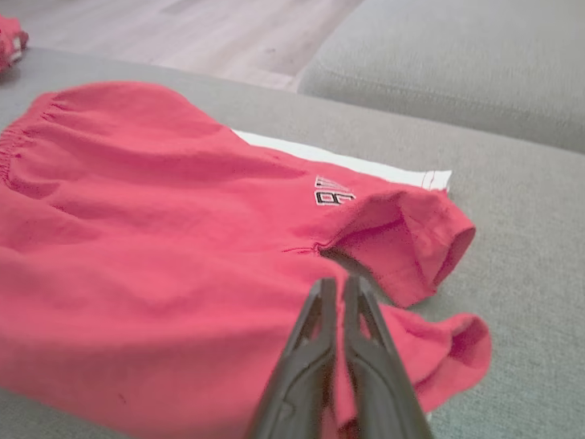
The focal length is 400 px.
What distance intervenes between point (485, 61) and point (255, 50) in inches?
42.30

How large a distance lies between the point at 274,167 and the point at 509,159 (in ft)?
0.632

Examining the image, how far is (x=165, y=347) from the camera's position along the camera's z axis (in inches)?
4.98

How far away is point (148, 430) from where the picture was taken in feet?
0.407

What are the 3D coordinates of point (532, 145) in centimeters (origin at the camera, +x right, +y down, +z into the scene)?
(21.1, -6.6, 33.4)

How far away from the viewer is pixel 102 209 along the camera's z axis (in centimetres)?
23.5

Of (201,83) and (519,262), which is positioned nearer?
(519,262)

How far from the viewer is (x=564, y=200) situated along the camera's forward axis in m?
0.262

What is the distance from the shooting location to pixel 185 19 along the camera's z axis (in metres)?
1.640

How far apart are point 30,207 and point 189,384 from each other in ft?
0.483

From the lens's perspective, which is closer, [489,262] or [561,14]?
[489,262]

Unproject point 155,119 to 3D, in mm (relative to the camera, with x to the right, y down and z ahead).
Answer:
(-91, -66, 282)

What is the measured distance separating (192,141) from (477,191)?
0.195m

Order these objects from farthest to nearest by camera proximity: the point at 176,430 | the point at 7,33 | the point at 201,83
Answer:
the point at 7,33 > the point at 201,83 > the point at 176,430

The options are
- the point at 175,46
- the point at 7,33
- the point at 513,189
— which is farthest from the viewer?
the point at 175,46

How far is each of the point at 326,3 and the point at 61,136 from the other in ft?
5.764

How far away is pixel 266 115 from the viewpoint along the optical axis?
13.90 inches

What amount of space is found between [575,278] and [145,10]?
1.912 meters

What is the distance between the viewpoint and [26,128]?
26.8 cm

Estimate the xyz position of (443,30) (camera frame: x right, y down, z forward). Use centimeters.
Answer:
(20.6, -25.9, 54.3)

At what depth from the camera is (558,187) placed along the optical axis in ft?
0.904

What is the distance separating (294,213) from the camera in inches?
8.93

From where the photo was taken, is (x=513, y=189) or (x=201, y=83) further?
(x=201, y=83)
